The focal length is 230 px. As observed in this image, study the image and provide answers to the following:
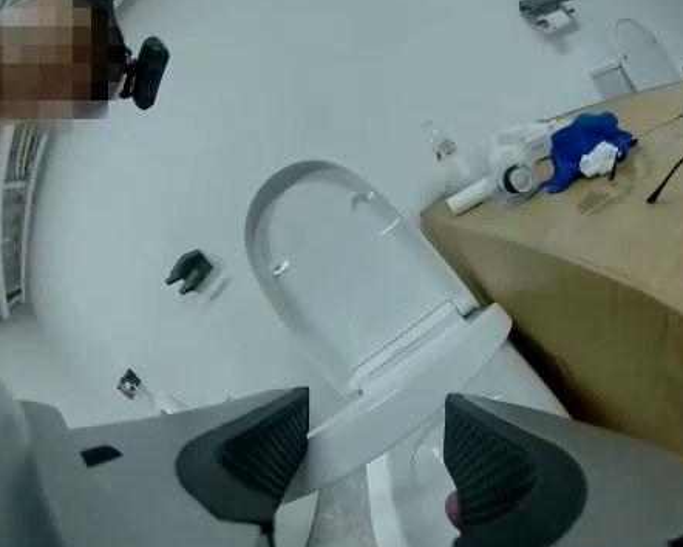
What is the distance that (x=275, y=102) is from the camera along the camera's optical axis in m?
0.677

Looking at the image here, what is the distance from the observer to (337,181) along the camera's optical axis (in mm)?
521

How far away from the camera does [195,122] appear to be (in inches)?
28.88

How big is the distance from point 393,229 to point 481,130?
0.494 metres

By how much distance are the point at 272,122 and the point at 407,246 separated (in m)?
0.612

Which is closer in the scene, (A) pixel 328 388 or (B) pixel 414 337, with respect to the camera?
(B) pixel 414 337

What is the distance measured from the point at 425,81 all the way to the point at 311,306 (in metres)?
0.760

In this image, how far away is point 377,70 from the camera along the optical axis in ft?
1.959

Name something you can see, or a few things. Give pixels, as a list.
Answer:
- seat (399, 391)

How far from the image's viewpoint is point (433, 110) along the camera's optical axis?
608mm

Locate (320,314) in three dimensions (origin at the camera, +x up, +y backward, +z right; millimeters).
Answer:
(-100, -568, -52)

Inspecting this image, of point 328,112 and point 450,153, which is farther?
point 328,112

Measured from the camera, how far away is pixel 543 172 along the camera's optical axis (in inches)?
11.80

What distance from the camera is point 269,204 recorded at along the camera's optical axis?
0.563m

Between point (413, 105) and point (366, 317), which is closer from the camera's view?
point (366, 317)

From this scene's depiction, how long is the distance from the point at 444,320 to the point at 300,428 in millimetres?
467

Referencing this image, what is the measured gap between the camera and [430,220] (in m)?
0.579

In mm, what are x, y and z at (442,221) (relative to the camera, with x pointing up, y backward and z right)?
(114, -465, 215)
